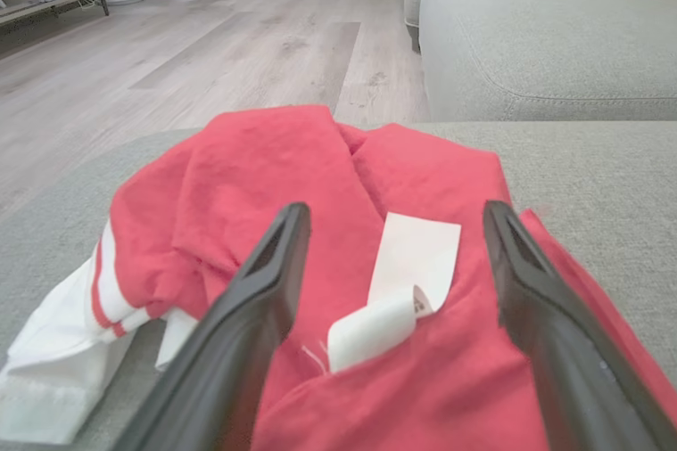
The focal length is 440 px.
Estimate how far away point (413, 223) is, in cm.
14.5
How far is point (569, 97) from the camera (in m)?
0.490
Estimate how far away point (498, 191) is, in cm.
14.9
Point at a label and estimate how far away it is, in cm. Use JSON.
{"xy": [409, 264], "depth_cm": 13.7}
